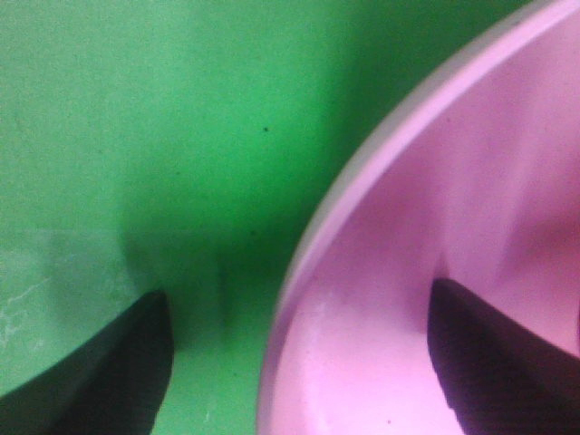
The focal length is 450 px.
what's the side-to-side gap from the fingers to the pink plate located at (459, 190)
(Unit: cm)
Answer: Right by 4.0 centimeters
